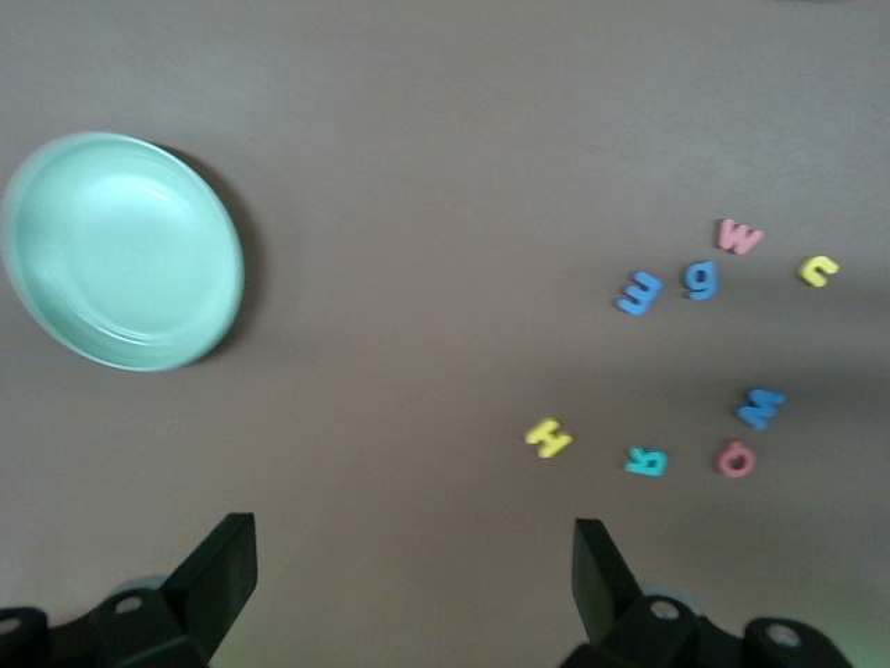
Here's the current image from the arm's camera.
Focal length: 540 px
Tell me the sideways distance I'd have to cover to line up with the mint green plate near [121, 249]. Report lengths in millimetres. 278 millimetres left or so.
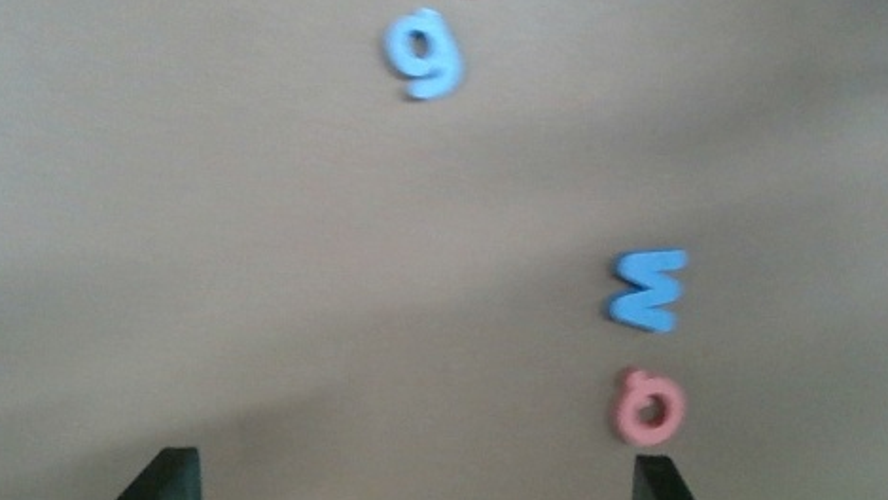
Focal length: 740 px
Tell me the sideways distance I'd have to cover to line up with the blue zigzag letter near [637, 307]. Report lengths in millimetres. 89 millimetres right or so.
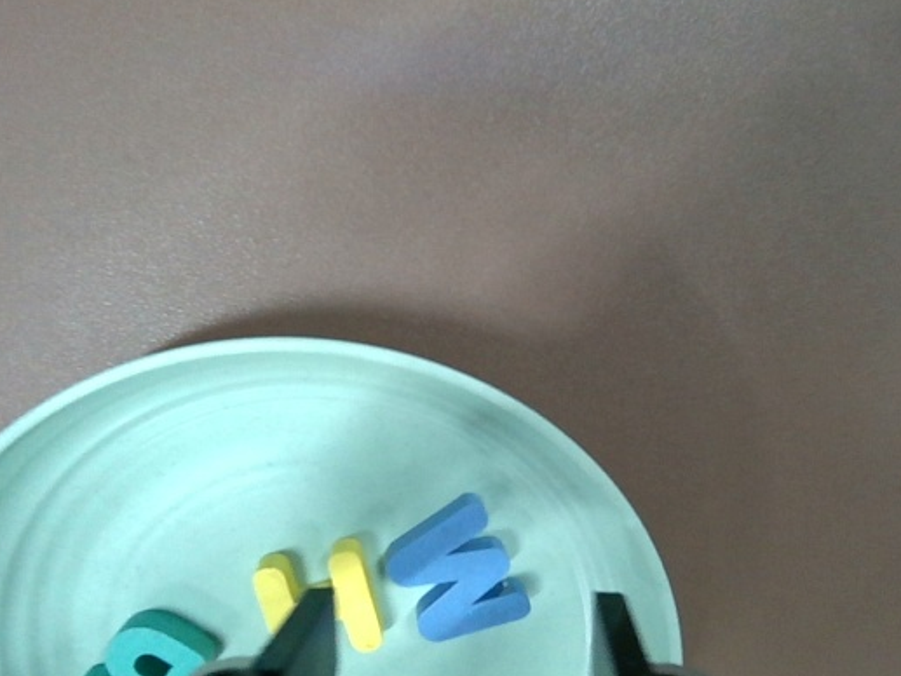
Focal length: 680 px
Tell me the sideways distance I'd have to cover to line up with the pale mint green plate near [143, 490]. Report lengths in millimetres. 86 millimetres left or so.
